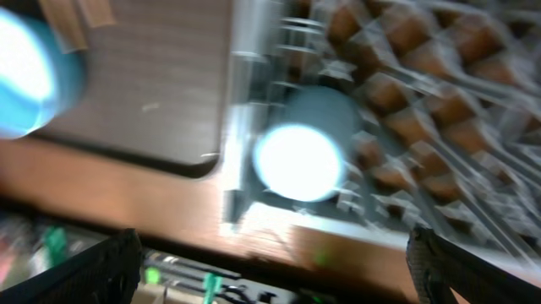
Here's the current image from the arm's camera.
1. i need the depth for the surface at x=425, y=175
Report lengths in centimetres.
26.5 cm
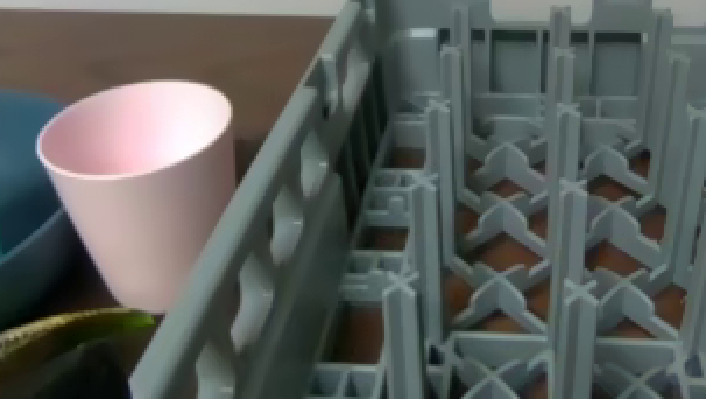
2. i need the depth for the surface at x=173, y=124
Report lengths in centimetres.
35.6 cm
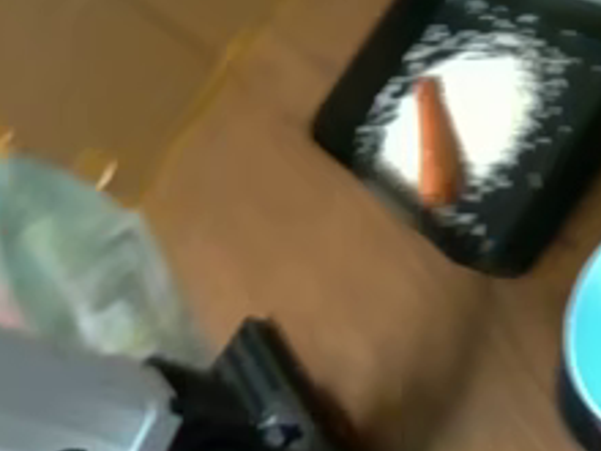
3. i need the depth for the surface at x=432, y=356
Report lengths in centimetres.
58.6 cm
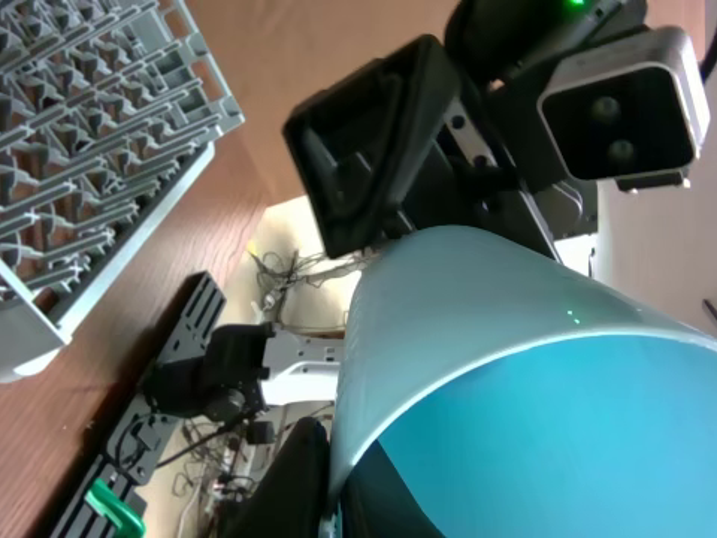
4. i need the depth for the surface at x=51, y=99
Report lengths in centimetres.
49.6 cm
